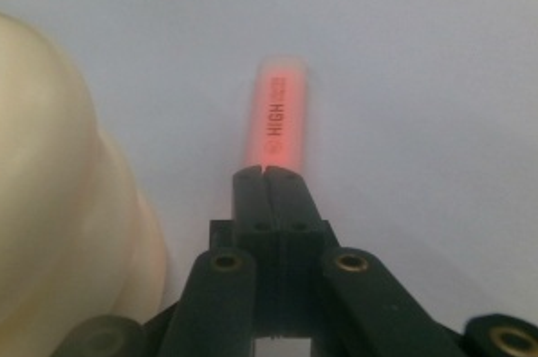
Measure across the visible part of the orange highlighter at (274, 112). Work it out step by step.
True size: about 2.5 cm
Endpoints: (251, 110), (304, 116)
Size in pixels = sqrt((304 - 251)^2 + (116 - 110)^2) = 53 px
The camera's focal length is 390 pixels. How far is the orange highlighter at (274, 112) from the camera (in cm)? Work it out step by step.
Distance from the camera = focal length * true size / size in pixels = 390 * 2.5 / 53 = 18.4 cm
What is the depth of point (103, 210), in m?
0.101
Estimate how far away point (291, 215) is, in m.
0.085
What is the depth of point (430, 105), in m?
0.186
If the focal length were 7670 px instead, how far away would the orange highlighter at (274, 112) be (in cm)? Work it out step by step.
Distance from the camera = focal length * true size / size in pixels = 7670 * 2.5 / 53 = 361.8 cm
